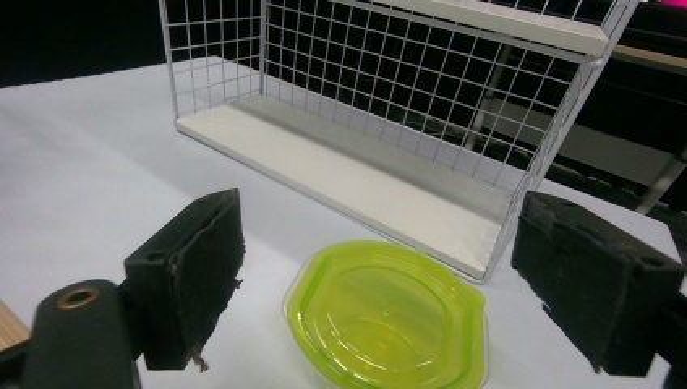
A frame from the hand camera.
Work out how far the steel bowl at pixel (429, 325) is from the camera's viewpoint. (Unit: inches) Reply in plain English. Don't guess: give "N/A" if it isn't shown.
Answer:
N/A
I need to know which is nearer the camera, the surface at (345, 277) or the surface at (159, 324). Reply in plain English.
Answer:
The surface at (159, 324) is in front.
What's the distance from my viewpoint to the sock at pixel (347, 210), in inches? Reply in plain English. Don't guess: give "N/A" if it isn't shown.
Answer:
N/A
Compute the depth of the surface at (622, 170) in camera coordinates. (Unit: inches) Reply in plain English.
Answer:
About 56 inches.
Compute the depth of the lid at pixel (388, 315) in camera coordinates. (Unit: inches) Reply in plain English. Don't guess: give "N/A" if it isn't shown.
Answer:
That's 7 inches.
